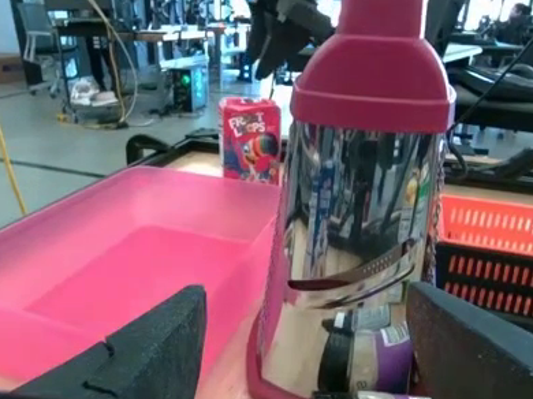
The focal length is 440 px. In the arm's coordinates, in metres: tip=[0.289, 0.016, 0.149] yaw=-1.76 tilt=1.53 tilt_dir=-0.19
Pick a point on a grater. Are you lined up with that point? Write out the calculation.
Grater: pixel (362, 204)
Going straight down, the gripper lands: below the picture
Offset right in the picture ≈ 0.040 m
Offset up in the picture ≈ 0.111 m
Picture right, in the arm's axes = (cos(yaw), sin(yaw)) = (cos(-1.76), sin(-1.76)) = (-0.188, -0.982)
Picture up, in the arm's axes = (-sin(yaw), cos(yaw)) = (0.982, -0.188)
Move = offset right * picture right + offset up * picture up = 0.040 * (-0.188, -0.982) + 0.111 * (0.982, -0.188) = (0.101, -0.060) m
New position = tip + move = (0.289, 0.016) + (0.101, -0.060) = (0.390, -0.044) m
Length of the move = sqrt(0.101^2 + (-0.060)^2) = 0.117 m
Lined up (within 0.02 m)? 0.117 >= 0.02, so no
